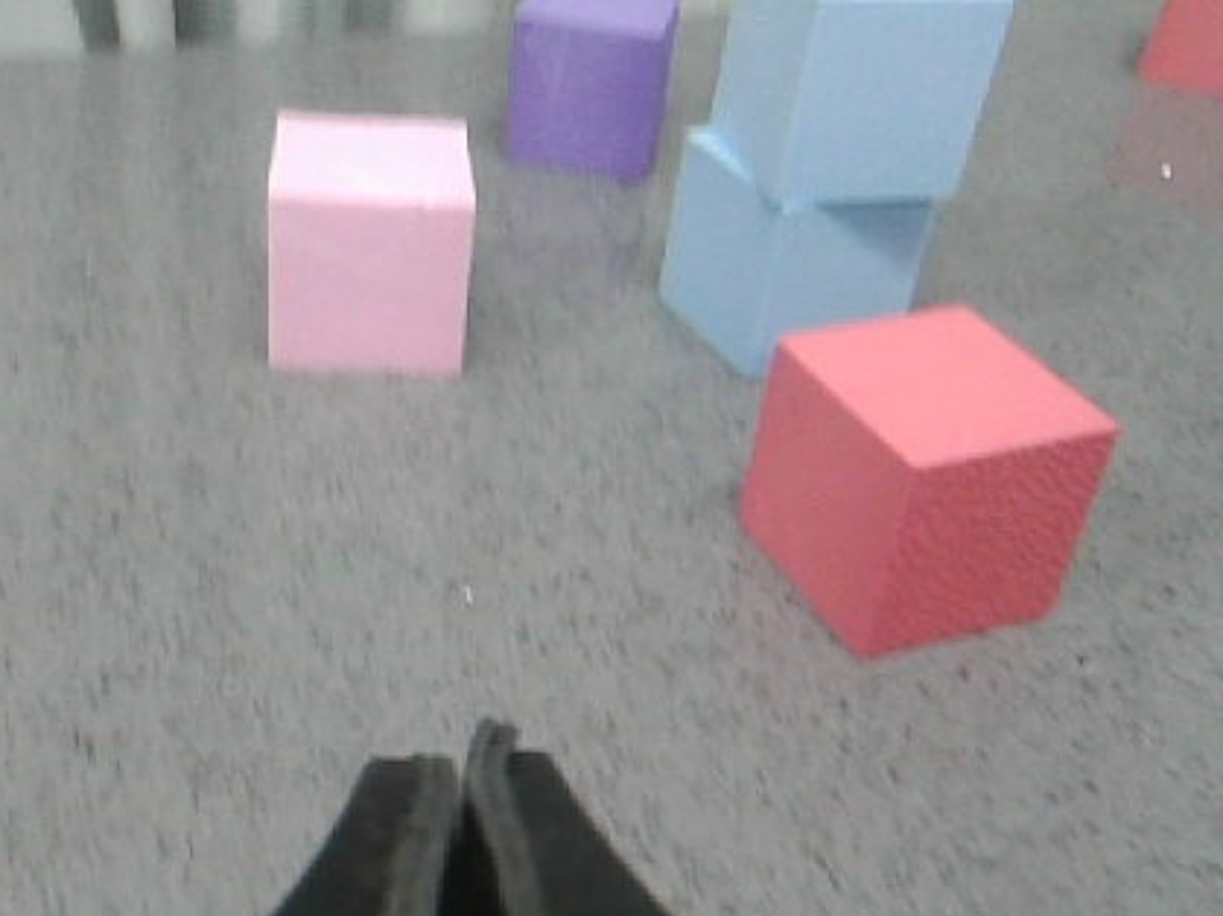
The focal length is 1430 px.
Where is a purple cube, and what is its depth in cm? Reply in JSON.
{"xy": [591, 51], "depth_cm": 56.3}
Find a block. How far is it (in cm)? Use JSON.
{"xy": [923, 479], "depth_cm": 33.3}
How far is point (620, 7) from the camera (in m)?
0.573
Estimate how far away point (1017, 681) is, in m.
0.362
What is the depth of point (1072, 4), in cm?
81.7
